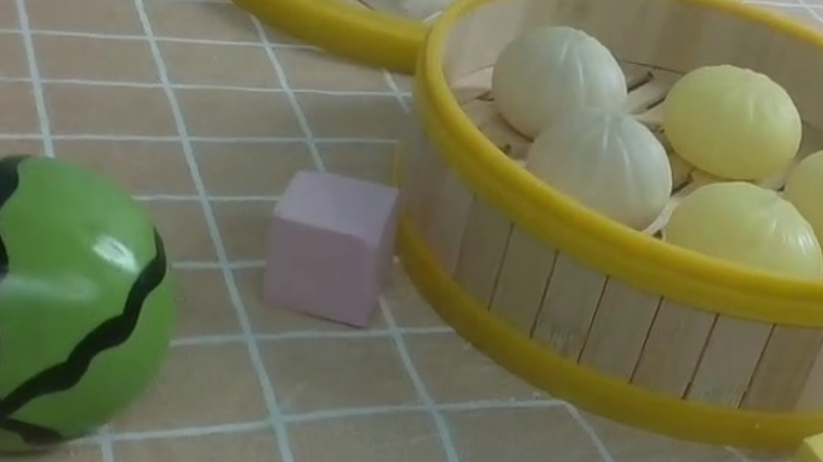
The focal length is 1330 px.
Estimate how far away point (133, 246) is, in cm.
34.0
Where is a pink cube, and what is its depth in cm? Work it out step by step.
Pixel: (335, 212)
Endpoints: (314, 316), (347, 176)
Size in pixels = sqrt((347 - 314)^2 + (316 - 176)^2) = 144 px
Real size: about 4.7 cm
Depth = focal length * real size / size in pixels = 1330 * 4.7 / 144 = 43.4 cm
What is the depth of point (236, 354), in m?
0.41
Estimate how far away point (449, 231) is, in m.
0.45
